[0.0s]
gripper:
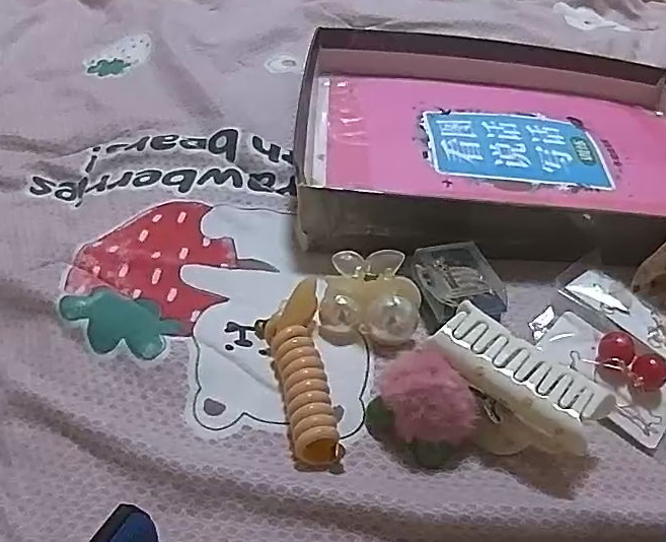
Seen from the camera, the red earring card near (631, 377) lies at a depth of 25 cm.
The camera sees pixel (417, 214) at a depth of 30 cm.
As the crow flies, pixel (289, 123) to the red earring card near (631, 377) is 27 cm.
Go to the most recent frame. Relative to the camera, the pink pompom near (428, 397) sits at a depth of 22 cm.
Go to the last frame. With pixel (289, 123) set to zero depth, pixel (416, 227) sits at -10 cm.
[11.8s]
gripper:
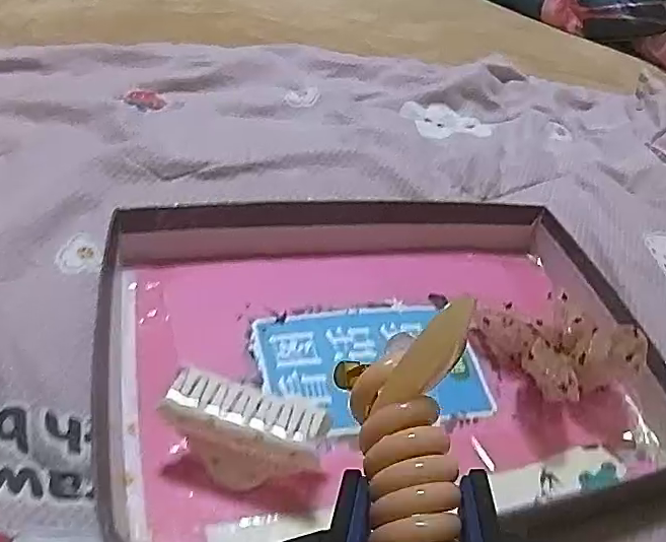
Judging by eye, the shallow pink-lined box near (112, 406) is 28 cm from the camera.
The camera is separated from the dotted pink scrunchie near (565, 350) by 33 cm.
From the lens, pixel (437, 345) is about 13 cm away.
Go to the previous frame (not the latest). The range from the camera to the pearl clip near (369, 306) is 27 cm.
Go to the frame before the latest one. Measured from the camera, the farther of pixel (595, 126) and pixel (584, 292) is pixel (595, 126).
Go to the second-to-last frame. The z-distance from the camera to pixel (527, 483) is 22 cm.
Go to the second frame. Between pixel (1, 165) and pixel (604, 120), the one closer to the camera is pixel (1, 165).
